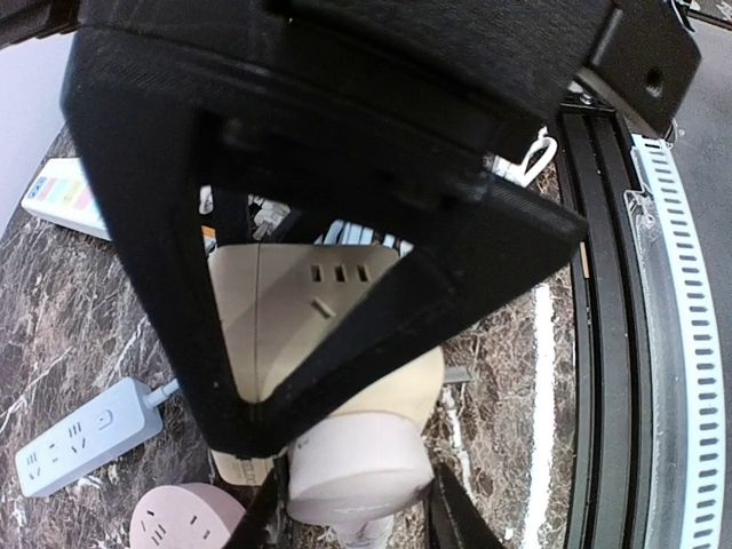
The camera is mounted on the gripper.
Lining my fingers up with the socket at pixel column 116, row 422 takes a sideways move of 17.8 cm to the left.
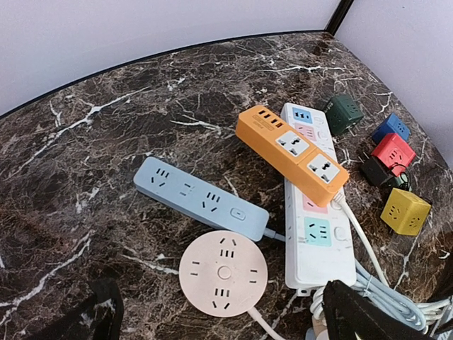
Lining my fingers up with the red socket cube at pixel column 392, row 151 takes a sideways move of 30.5 cm to the right.
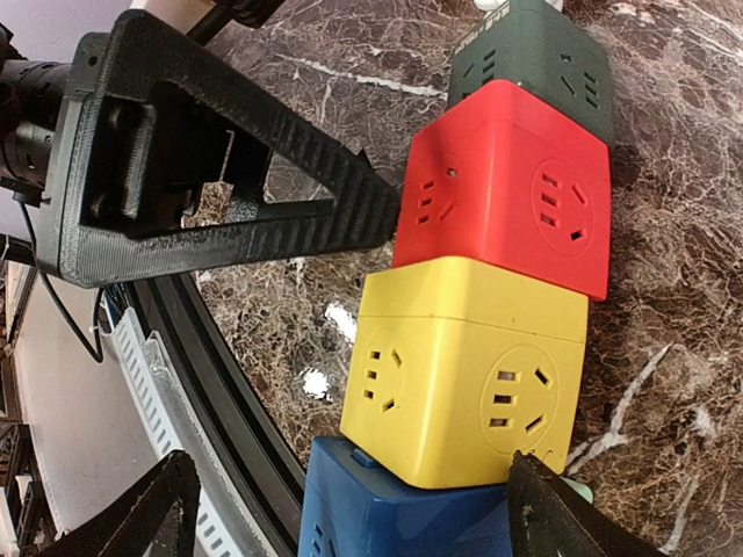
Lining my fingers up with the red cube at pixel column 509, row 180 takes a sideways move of 4.1 cm to the right.
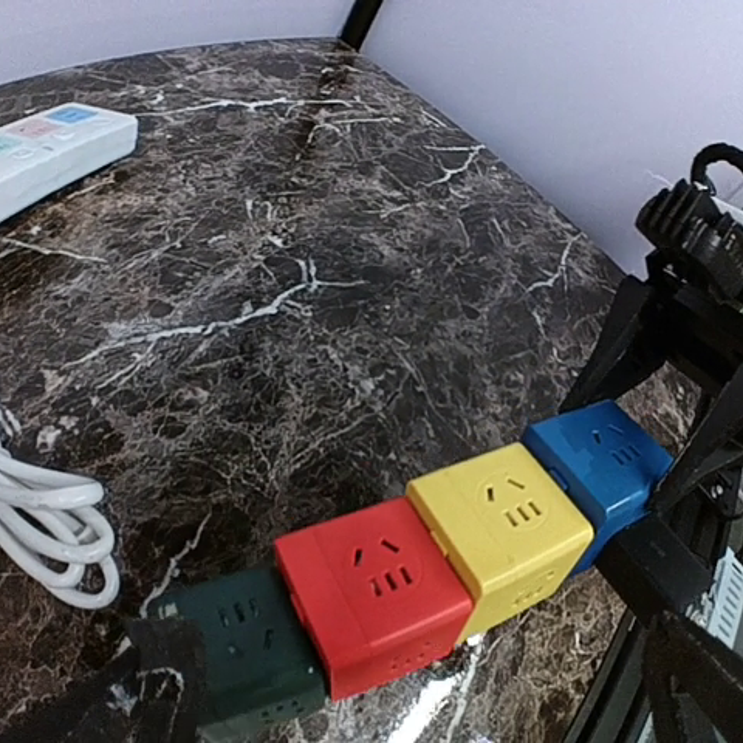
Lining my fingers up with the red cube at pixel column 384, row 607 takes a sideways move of 1.4 cm to the left.
